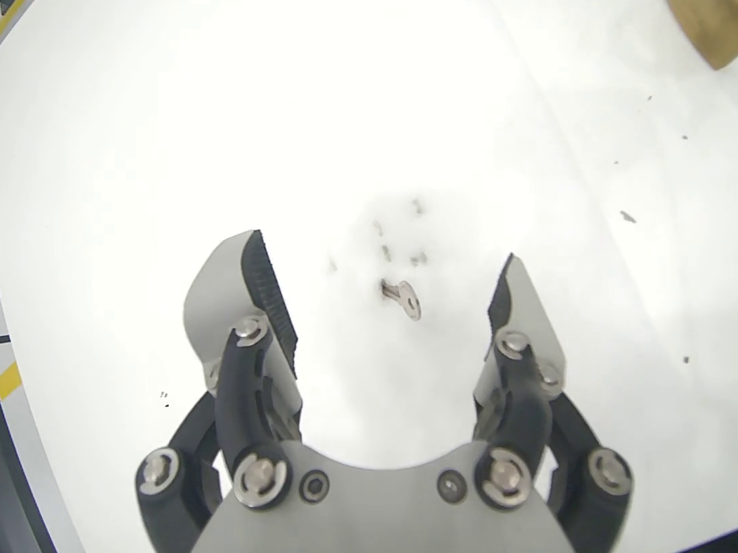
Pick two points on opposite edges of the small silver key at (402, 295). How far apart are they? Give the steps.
Actual span ≈ 2.5 cm
Edge pixels: (384, 279), (420, 310)
Span in the image = √((420 − 384)² + (310 − 279)²) = 48 px
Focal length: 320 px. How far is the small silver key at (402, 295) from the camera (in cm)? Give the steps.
Depth = focal length × actual span ÷ span in the image = 320 × 2.5 ÷ 48 = 16.7 cm
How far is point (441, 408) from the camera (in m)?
0.165
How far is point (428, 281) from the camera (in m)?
0.168
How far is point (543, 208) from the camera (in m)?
0.155
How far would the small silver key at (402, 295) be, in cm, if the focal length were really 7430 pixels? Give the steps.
Depth = focal length × actual span ÷ span in the image = 7430 × 2.5 ÷ 48 = 387.0 cm
